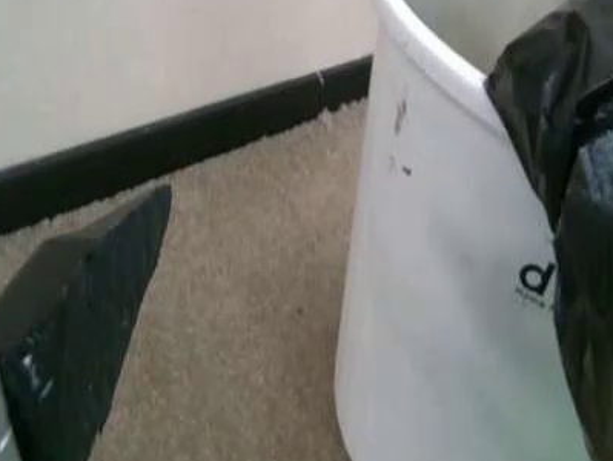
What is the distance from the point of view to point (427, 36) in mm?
209

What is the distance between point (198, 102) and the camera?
563 mm

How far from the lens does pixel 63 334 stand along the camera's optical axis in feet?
0.27

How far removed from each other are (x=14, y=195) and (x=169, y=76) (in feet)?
0.56

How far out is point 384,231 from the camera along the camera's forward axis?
10.77 inches

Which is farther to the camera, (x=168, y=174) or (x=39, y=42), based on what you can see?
(x=168, y=174)

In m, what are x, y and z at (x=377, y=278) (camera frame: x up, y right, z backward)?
(-0.021, 0.043, -0.293)

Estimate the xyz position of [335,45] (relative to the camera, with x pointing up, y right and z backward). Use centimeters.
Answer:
(18.6, 4.2, -66.0)

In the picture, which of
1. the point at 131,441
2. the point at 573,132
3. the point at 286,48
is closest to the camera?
the point at 573,132

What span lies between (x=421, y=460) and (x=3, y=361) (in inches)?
11.04

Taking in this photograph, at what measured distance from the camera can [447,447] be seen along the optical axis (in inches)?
11.46

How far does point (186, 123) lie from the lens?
0.56 metres

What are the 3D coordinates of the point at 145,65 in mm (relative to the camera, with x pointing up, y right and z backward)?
(124, -160, -500)

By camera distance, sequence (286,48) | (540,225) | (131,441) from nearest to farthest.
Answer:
(540,225)
(131,441)
(286,48)

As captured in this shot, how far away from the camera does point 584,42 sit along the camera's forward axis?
0.14 meters

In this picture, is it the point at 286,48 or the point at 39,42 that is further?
the point at 286,48

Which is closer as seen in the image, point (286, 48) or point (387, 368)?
point (387, 368)

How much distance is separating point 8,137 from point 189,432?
0.844 feet

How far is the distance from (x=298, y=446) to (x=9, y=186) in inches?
12.47

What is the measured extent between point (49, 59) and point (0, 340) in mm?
427

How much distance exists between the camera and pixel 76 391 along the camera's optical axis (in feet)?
0.28

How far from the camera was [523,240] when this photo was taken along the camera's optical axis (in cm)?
20.8

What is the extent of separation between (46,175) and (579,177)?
0.47m
